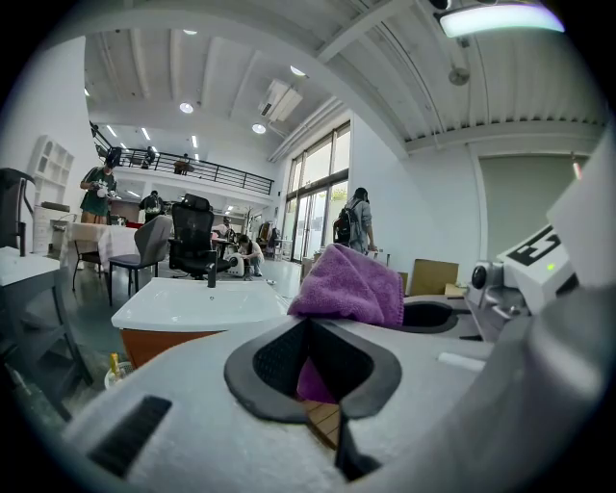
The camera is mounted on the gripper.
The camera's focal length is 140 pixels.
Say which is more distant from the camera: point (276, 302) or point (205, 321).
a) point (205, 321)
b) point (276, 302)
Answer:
b
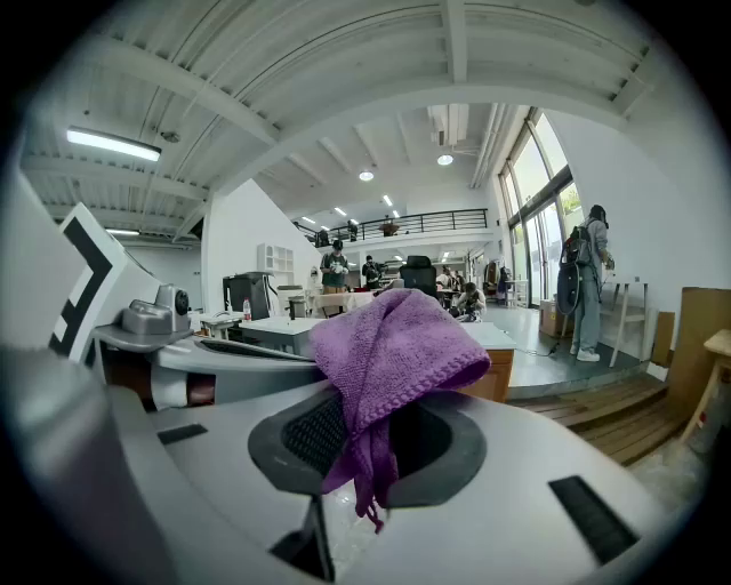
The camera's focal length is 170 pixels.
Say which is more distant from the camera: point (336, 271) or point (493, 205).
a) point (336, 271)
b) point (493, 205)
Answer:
b
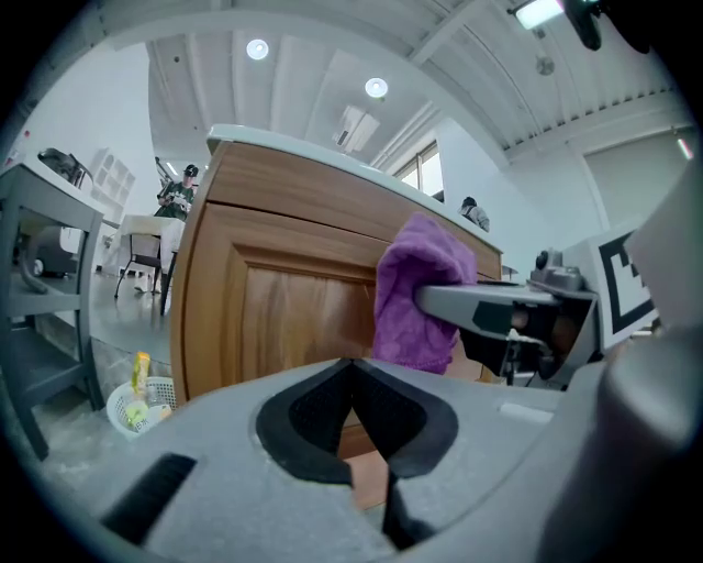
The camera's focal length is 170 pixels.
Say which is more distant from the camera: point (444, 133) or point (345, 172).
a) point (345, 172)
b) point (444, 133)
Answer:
b
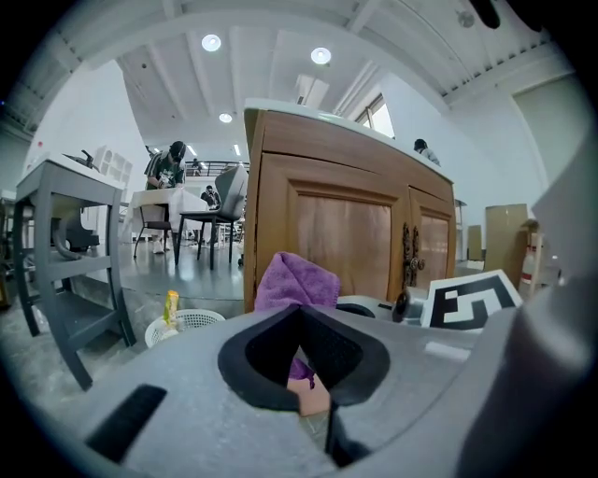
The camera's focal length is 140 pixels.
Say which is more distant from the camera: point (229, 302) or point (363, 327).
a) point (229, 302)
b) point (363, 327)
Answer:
a
